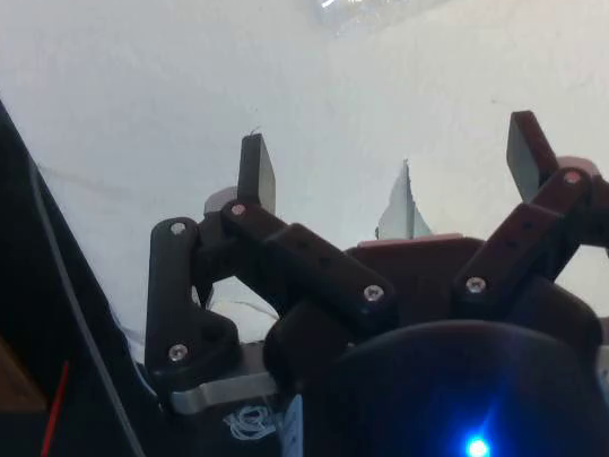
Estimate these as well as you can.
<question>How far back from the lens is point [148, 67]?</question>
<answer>61.3 centimetres.</answer>
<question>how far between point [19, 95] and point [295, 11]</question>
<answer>Looks like 26.8 centimetres.</answer>
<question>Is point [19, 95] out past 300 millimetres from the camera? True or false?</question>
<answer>true</answer>
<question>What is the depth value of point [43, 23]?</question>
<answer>Approximately 58.2 centimetres.</answer>
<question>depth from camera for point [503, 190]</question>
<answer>Its depth is about 71.7 centimetres.</answer>
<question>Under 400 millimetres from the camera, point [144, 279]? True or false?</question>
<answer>false</answer>
